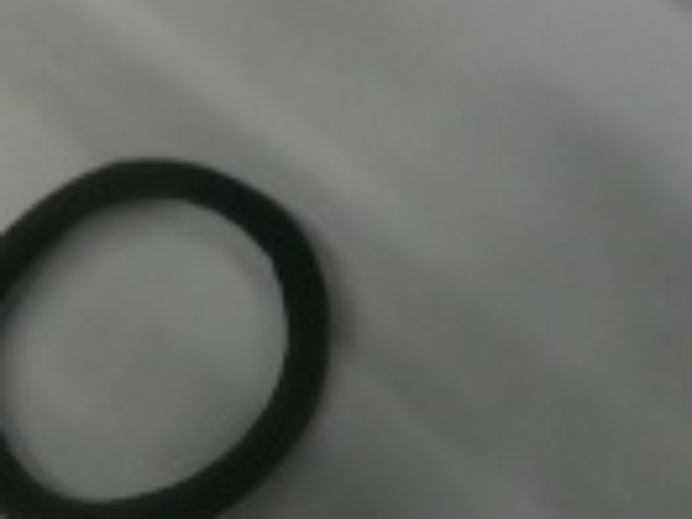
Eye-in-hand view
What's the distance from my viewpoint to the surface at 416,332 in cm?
14.6

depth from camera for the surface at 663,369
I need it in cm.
14.7

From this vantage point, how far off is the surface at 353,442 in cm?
14.2

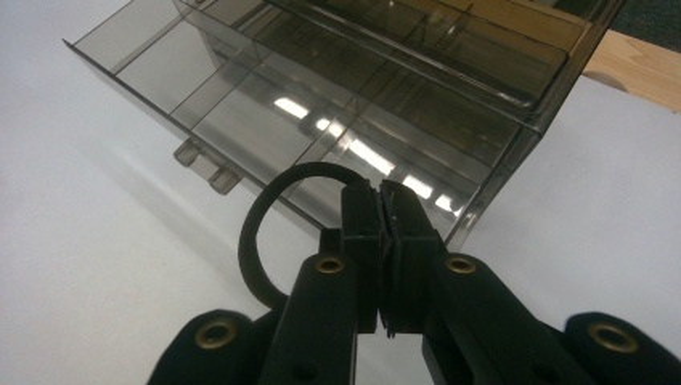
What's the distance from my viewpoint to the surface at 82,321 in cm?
21.2

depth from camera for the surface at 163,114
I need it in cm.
16.2

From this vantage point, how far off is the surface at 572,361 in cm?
4.9

